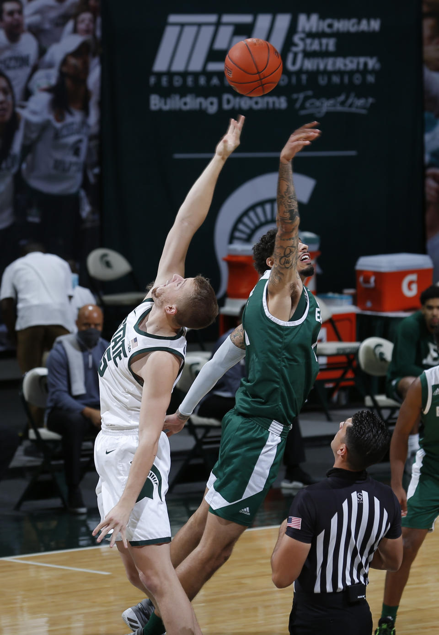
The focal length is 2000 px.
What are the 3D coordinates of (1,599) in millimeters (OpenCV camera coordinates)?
(-1109, 1433, 10172)

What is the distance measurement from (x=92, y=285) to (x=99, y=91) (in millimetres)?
2268

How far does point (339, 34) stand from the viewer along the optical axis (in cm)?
2461

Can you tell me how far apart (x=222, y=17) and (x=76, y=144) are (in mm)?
2418

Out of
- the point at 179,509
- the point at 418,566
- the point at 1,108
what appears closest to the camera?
the point at 418,566

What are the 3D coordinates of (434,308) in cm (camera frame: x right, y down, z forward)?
(148, -6, 1375)

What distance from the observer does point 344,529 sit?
6.59 metres

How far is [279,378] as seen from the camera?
800 cm

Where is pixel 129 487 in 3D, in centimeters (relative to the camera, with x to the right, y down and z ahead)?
(-30, 57, 667)

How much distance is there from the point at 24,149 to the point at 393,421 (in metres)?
6.90

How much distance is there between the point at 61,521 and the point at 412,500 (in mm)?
4709

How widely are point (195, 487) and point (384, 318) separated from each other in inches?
246

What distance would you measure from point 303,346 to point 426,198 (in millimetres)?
18072

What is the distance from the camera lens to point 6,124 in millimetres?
22344

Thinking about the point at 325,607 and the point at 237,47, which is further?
the point at 237,47

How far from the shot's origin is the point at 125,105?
76.0ft

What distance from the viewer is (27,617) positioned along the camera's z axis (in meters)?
9.66

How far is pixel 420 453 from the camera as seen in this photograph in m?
9.17

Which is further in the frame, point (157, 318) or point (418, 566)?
point (418, 566)

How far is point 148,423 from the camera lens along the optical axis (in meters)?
6.79

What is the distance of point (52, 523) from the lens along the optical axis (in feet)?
43.1

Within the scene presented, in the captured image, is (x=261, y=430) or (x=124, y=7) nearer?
(x=261, y=430)

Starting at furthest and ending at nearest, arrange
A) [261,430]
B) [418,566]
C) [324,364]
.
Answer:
[324,364] → [418,566] → [261,430]
